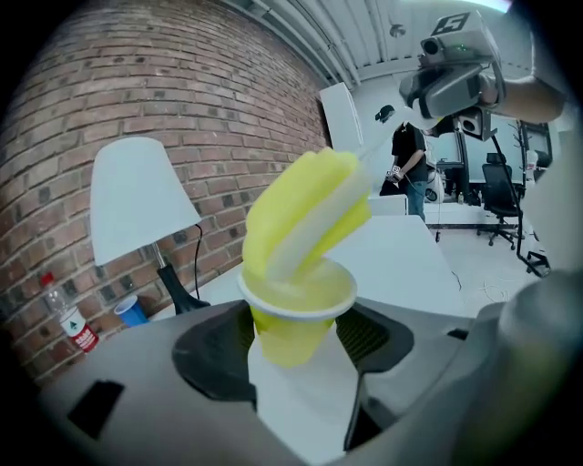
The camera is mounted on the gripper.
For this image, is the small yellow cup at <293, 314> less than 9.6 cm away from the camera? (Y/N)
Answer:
Y.
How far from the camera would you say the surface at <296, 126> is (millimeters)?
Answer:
Around 808 mm.
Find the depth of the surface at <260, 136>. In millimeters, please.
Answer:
Around 573 mm.
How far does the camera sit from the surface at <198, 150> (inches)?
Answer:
Around 14.2 in.
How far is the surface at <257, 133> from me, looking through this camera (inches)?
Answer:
Around 21.8 in.
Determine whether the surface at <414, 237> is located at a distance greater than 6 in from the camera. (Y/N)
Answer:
Y.
